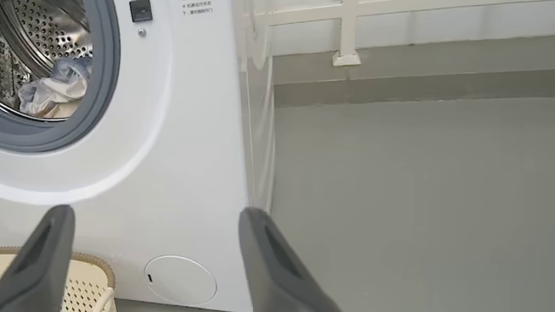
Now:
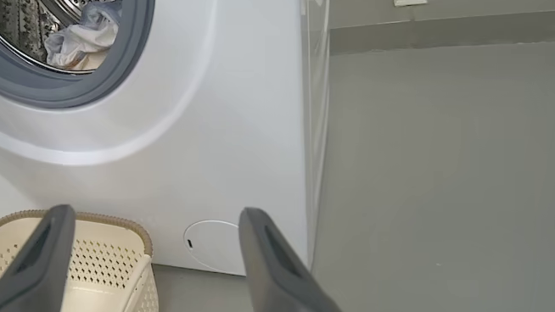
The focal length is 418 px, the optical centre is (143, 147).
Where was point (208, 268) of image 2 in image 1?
[168, 301]
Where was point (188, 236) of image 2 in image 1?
[148, 271]
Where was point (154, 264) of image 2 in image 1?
[116, 298]
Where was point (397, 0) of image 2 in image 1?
[335, 61]
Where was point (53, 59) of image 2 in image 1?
[25, 107]
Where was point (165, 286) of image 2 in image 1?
out of view
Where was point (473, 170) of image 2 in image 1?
[399, 212]
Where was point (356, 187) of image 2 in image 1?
[300, 227]
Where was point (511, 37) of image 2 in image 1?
[433, 94]
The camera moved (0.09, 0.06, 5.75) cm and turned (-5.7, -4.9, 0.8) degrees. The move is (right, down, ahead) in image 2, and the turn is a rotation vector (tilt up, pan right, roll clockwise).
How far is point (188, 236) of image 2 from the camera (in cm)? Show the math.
Match in image 1: (148, 271)
Lens distortion: small
Corrected for the turn = (148, 271) rotated by (5.7, 4.9, -0.8) degrees = (185, 227)
Parallax in y = 227 - 236 = -9 px, too small to triangulate
Depth by eye ≈ 54.5 cm
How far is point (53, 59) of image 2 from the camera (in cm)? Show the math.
Match in image 1: (25, 107)
Lens distortion: small
Corrected for the turn = (25, 107) rotated by (5.7, 4.9, -0.8) degrees = (61, 67)
Parallax in x = 61 - 53 = 8 px, too small to triangulate
Depth by eye ≈ 59.1 cm
